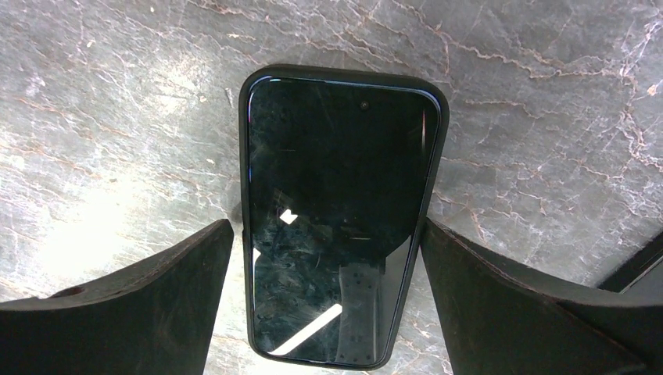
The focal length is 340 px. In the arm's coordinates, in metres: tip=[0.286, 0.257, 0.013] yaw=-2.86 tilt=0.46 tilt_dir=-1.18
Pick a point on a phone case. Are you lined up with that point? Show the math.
Phone case: at (281, 70)
Going straight down, the gripper lands at: (325, 228)
Offset right in the image: about -0.014 m
Offset up in the image: about 0.067 m
Image right, in the arm's axes = (cos(yaw), sin(yaw)) = (cos(-2.86), sin(-2.86)) = (-0.961, -0.278)
Image up, in the arm's axes = (-sin(yaw), cos(yaw)) = (0.278, -0.961)
Move = offset right * image right + offset up * image up = -0.014 * (-0.961, -0.278) + 0.067 * (0.278, -0.961) = (0.032, -0.060) m
Goal = tip + move = (0.286, 0.257) + (0.032, -0.060) = (0.318, 0.197) m
Length of the move = sqrt(0.032^2 + (-0.060)^2) = 0.068 m
Lined up (within 0.02 m)? 0.068 >= 0.02, so no
